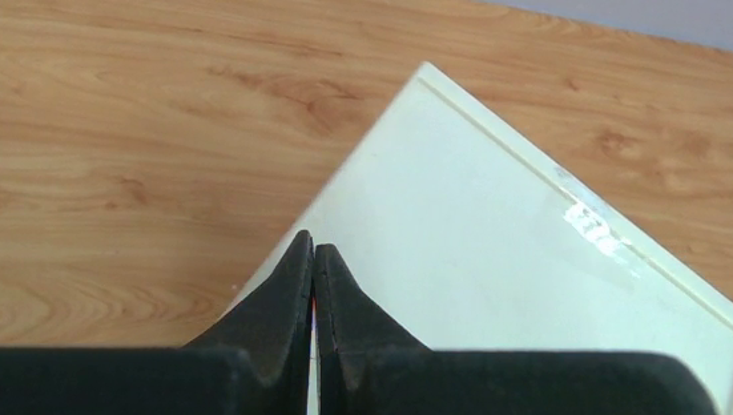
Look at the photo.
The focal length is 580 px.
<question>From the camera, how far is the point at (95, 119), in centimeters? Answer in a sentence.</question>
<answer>Measured from the camera, the point at (95, 119) is 40.4 centimeters away.</answer>
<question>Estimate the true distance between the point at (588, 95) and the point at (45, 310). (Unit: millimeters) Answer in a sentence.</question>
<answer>The distance of the point at (588, 95) from the point at (45, 310) is about 532 millimeters.</answer>
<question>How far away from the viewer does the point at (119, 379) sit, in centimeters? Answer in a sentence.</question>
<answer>In camera coordinates, the point at (119, 379) has a depth of 3.3 centimeters.</answer>
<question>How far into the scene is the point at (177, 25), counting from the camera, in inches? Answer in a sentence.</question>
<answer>The z-distance from the camera to the point at (177, 25) is 17.9 inches.</answer>
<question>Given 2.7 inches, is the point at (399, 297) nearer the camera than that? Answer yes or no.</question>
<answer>No</answer>
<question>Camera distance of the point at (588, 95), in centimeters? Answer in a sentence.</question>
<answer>The depth of the point at (588, 95) is 60.5 centimeters.</answer>
